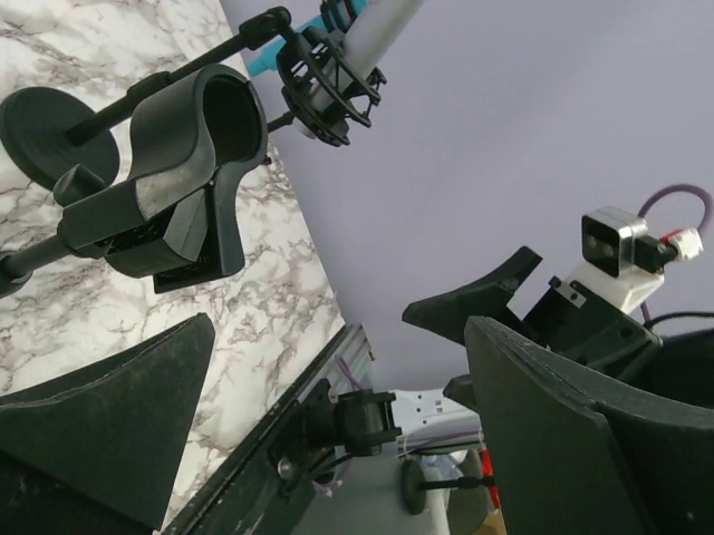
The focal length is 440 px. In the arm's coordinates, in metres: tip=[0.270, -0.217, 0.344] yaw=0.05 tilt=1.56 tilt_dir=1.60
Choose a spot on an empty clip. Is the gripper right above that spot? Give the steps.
Empty clip: pixel (195, 145)
Going straight down, the gripper lands: left of the picture
Gap right in the picture ≈ -0.053 m (as if seen from straight overhead; perspective puts the point's pixel right of the landing spot)
Gap up in the picture ≈ 0.059 m
Picture right, in the arm's axes = (cos(yaw), sin(yaw)) = (cos(0.05), sin(0.05)) = (0.999, 0.050)
Picture up, in the arm's axes = (-sin(yaw), cos(yaw)) = (-0.050, 0.999)
Move = gap right · picture right + gap up · picture up = -0.053 · (0.999, 0.050) + 0.059 · (-0.050, 0.999) = (-0.056, 0.056) m
New position = tip + move = (0.270, -0.217) + (-0.056, 0.056) = (0.214, -0.161) m
Distance to move = √((-0.056)² + 0.056²) = 0.079 m
Lined up (within 0.02 m)? 0.079 ≥ 0.02, so no
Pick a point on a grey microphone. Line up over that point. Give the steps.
Grey microphone: pixel (357, 39)
Going straight down, the gripper lands: left of the picture
Gap right in the picture ≈ 0.021 m
Gap up in the picture ≈ 0.268 m
Picture right, in the arm's axes = (cos(yaw), sin(yaw)) = (cos(0.05), sin(0.05)) = (0.999, 0.050)
Picture up, in the arm's axes = (-sin(yaw), cos(yaw)) = (-0.050, 0.999)
Move = gap right · picture right + gap up · picture up = 0.021 · (0.999, 0.050) + 0.268 · (-0.050, 0.999) = (0.008, 0.269) m
New position = tip + move = (0.270, -0.217) + (0.008, 0.269) = (0.278, 0.052) m
Distance to move = √(0.008² + 0.269²) = 0.269 m
Lined up already (within 0.02 m)? 0.269 ≥ 0.02, so no
